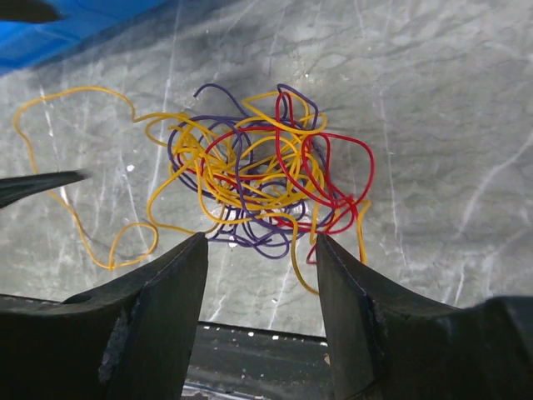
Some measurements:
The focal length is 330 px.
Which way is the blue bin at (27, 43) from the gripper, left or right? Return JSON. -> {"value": "left"}
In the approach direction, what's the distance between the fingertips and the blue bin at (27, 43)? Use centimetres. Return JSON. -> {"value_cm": 14.0}
